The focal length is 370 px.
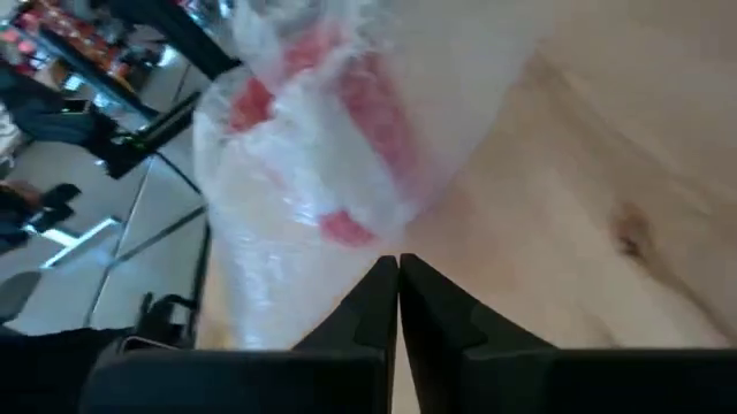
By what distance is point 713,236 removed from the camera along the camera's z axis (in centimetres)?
14.3

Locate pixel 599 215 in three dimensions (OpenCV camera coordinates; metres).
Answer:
(0.106, 0.003, 0.170)

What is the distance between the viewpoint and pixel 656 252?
0.493 ft

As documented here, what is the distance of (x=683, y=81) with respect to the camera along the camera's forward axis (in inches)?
7.20

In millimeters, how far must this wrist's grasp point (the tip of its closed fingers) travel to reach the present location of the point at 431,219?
118

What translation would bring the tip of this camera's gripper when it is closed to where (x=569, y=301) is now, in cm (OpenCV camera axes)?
(7.5, 2.1, 4.9)

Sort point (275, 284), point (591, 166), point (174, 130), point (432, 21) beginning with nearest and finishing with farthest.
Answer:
point (591, 166) < point (275, 284) < point (432, 21) < point (174, 130)

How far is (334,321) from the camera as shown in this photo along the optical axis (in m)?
0.065

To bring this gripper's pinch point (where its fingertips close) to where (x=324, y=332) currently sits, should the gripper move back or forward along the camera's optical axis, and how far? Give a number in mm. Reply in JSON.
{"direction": "back", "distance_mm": 48}

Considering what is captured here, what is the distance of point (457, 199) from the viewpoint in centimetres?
22.1

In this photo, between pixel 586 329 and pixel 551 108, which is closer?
pixel 586 329

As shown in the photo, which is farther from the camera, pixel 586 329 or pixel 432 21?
pixel 432 21

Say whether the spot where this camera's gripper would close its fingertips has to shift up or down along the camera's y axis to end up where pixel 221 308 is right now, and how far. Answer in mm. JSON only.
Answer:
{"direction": "down", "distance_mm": 59}

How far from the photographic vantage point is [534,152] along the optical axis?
0.685 feet

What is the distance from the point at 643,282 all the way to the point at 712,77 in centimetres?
11.0

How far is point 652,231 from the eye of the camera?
0.509ft

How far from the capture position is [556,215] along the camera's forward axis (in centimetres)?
18.2

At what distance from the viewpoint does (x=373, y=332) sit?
6.1 cm

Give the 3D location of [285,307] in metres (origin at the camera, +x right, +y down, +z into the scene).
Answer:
(-0.056, 0.067, 0.251)

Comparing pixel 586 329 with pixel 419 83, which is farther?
pixel 419 83

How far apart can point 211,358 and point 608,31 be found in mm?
280

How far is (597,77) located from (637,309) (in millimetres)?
137

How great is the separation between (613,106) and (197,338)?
31.7 centimetres

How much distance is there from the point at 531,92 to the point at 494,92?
0.026 meters

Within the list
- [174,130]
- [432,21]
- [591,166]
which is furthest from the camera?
[174,130]

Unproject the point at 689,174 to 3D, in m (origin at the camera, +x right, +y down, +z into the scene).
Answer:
(0.138, -0.015, 0.159)

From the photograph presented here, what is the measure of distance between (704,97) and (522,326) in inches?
5.41
